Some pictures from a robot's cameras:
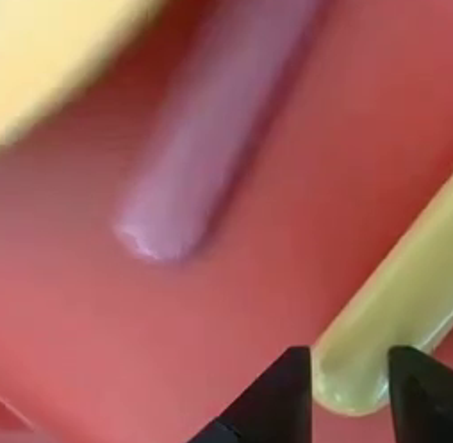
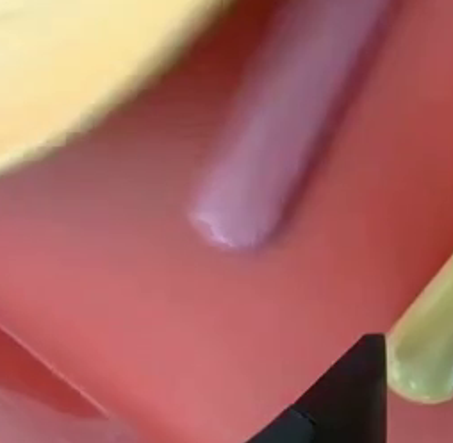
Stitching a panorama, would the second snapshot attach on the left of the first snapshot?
Yes

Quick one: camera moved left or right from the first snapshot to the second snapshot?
Left

